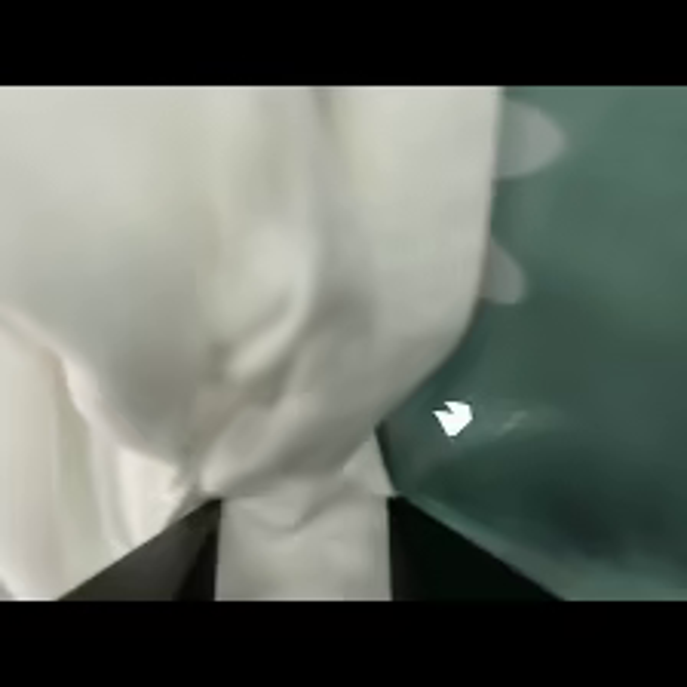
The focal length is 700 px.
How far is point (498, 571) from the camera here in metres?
0.143

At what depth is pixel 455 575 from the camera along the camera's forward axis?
0.144 meters

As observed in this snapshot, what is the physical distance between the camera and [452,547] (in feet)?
0.517

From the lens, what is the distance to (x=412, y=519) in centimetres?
17.7

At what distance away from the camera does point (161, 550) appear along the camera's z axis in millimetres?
154

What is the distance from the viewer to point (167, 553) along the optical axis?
153mm
